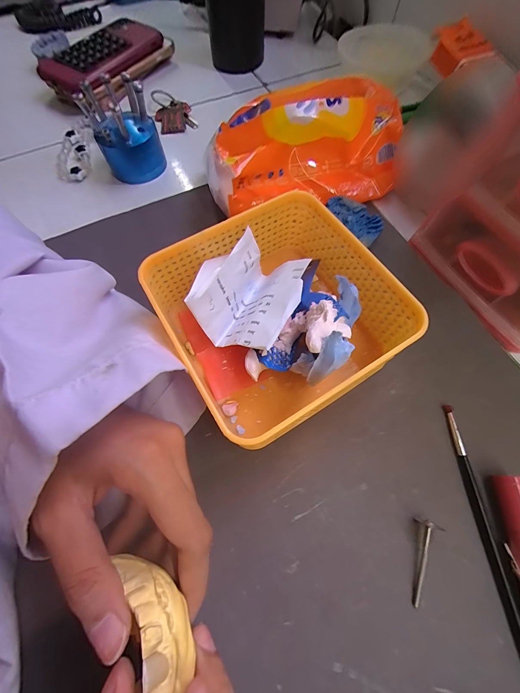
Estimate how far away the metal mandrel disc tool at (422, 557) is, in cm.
15.7
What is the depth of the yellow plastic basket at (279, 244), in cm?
18.8
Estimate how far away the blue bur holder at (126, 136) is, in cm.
26.9
